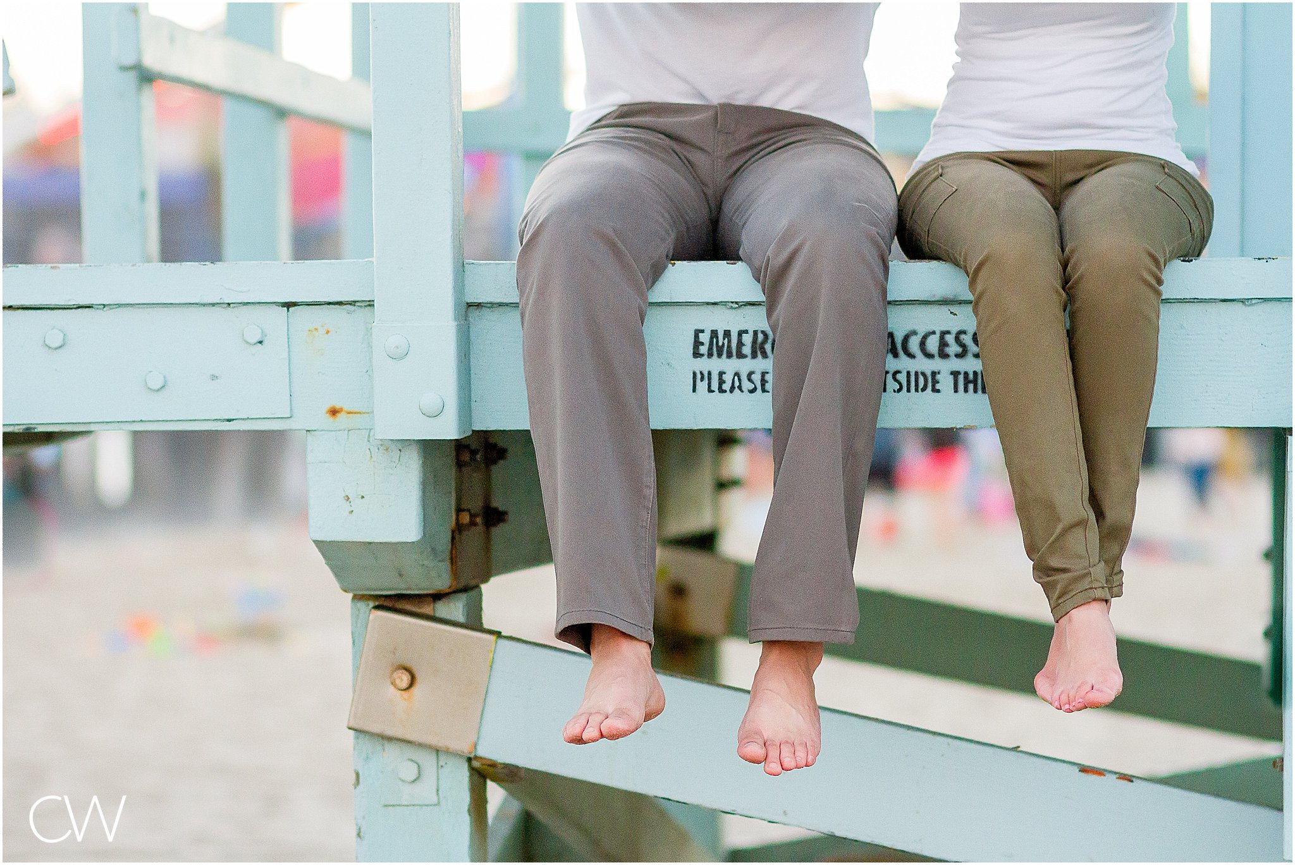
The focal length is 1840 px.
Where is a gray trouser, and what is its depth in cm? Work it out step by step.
Position in the image: (602, 351)
Opposite edges: (649, 638), (715, 106)
Apparent size = √((715 − 649)² + (638 − 106)²) = 536 px
Actual size ≈ 51.6 cm
Distance = focal length × actual size ÷ apparent size = 1840 × 51.6 ÷ 536 = 177.1 cm
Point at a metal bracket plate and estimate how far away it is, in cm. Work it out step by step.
Position in the image: (422, 681)
Opposite edges: (360, 653), (482, 707)
Apparent size = √((482 − 360)² + (707 − 653)²) = 133 px
Actual size ≈ 14.2 cm
Distance = focal length × actual size ÷ apparent size = 1840 × 14.2 ÷ 133 = 196.5 cm
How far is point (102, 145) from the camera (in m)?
2.37
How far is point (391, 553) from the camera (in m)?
1.91
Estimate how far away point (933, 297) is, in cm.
184.4
